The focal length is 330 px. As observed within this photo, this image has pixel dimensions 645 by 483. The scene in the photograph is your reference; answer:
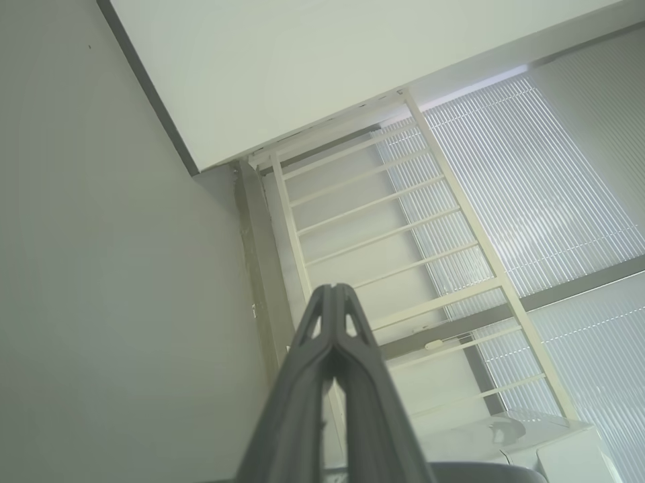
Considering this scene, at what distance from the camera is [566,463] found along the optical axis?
0.377 m

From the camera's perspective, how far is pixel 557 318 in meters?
1.277

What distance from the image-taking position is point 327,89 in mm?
1200

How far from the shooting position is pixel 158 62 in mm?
1186

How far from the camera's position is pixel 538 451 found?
389 mm

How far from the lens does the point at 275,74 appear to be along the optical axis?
1193 mm

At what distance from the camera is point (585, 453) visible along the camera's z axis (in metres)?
0.377
